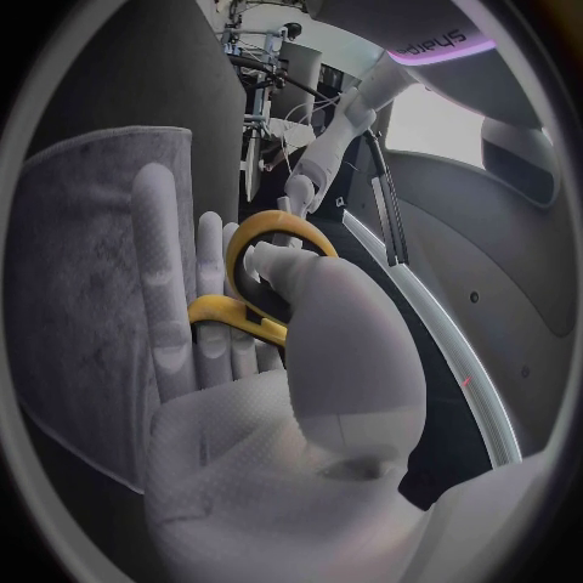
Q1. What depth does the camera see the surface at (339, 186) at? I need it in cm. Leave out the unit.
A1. 246.1

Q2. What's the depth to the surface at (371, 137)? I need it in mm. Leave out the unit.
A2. 551

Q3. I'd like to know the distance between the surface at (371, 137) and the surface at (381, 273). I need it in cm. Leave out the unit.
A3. 134.1

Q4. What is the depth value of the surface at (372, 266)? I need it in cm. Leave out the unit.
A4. 171.4

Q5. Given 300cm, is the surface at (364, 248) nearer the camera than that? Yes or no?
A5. Yes

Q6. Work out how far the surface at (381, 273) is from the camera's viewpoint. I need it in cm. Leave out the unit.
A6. 163.6

